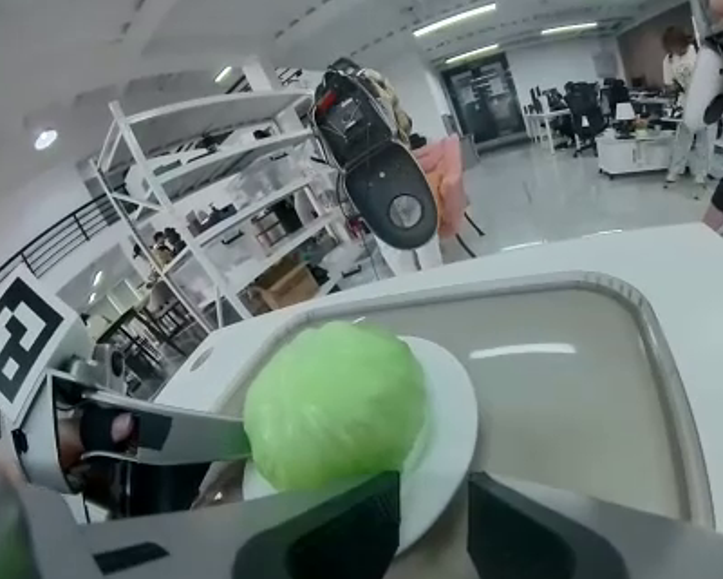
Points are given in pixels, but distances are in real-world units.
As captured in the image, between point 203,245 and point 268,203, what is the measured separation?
2.180ft

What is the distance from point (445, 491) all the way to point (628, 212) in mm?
2580

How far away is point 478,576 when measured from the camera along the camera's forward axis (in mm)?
59

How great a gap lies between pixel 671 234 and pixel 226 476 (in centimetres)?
43.9

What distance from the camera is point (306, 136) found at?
8.777ft

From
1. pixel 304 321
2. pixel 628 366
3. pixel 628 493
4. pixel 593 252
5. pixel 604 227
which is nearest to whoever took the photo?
pixel 628 493

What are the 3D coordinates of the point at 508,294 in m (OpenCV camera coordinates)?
(0.114, 0.001, 0.195)

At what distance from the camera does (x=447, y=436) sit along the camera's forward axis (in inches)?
4.61

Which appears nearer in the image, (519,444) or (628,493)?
(628,493)

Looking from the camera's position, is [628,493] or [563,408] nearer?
[628,493]

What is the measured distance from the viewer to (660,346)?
86 millimetres

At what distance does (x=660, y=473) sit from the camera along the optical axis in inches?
1.90

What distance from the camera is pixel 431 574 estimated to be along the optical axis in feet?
0.23

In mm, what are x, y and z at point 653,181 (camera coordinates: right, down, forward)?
(2773, -1269, 1726)

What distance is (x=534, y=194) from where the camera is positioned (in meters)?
2.60

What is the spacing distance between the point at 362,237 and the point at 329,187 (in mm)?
696

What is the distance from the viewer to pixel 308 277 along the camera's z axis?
7.814ft

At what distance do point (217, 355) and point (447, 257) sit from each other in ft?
6.41

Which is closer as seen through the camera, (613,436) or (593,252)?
(613,436)

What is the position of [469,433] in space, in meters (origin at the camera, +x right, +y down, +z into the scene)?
(0.050, 0.070, 0.113)

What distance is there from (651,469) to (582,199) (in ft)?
9.54

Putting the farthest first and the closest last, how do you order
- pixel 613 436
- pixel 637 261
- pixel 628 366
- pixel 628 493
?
1. pixel 637 261
2. pixel 628 366
3. pixel 613 436
4. pixel 628 493

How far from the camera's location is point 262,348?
0.33m
